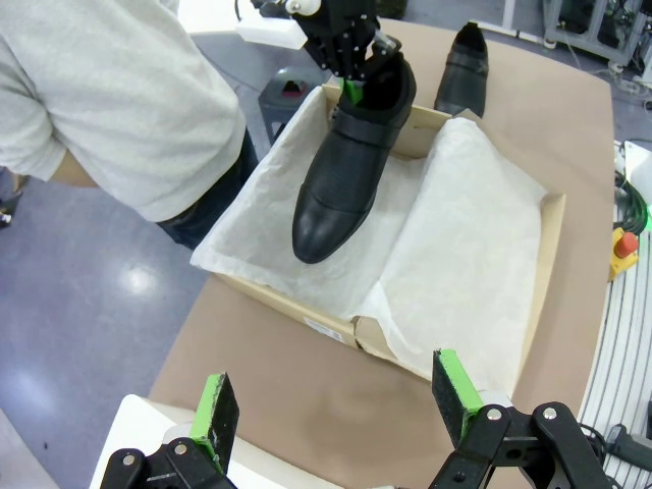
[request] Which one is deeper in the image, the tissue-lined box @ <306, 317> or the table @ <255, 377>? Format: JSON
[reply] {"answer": "table"}
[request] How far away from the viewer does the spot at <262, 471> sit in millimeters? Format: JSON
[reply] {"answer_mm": 345}
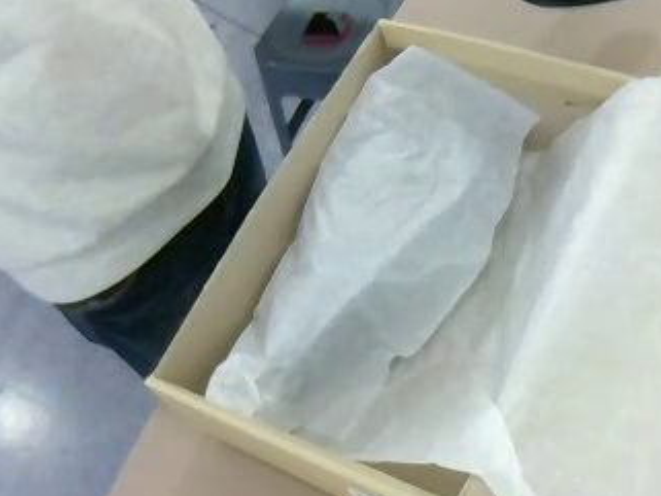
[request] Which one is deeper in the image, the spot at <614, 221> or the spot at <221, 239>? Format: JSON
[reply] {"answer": "spot at <221, 239>"}
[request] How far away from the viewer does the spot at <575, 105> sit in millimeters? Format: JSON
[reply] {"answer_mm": 540}
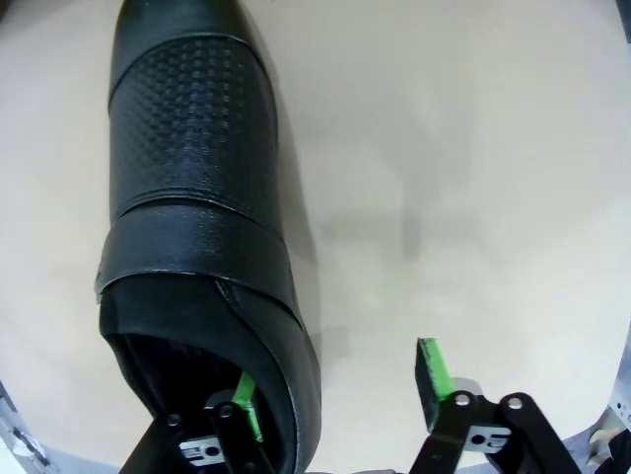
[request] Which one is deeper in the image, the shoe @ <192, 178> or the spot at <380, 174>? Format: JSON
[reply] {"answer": "spot at <380, 174>"}
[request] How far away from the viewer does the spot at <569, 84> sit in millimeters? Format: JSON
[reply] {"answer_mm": 151}
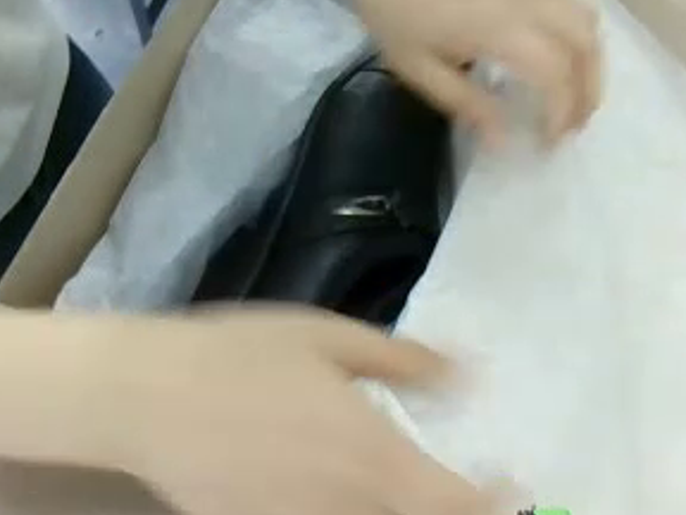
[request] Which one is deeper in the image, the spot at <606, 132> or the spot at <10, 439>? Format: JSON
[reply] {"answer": "spot at <606, 132>"}
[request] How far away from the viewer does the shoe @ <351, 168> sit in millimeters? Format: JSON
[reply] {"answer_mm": 487}
